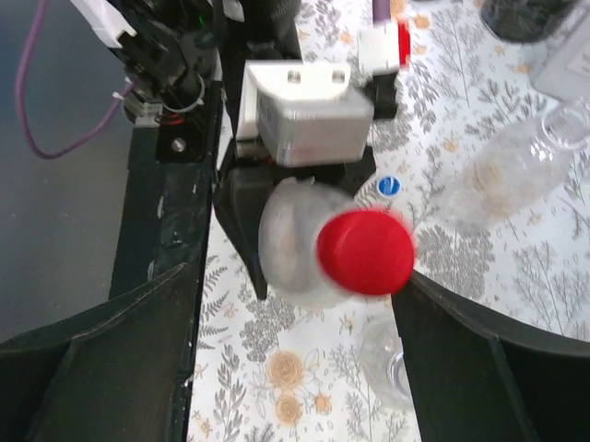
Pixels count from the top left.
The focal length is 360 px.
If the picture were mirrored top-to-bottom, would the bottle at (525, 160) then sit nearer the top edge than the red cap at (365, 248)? no
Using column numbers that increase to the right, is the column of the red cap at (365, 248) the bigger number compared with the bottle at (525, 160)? no
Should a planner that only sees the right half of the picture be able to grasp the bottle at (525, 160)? yes
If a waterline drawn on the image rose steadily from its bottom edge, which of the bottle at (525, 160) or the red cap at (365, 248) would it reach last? the bottle
